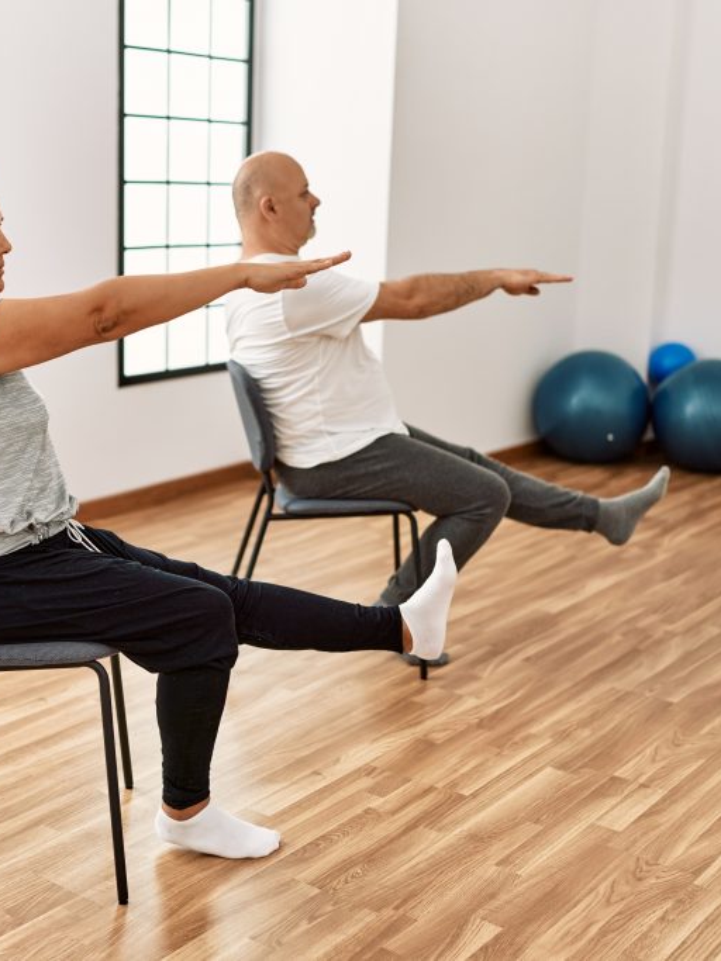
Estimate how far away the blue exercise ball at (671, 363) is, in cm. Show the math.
Edges: (648, 382), (694, 351)
Physical span ≈ 24.4 cm
Span in the image = √((694 - 648)² + (382 - 351)²) = 55 px
Focal length ≈ 1360 px
Distance = focal length × physical span / span in the image = 1360 × 24.4 / 55 = 603.3 cm
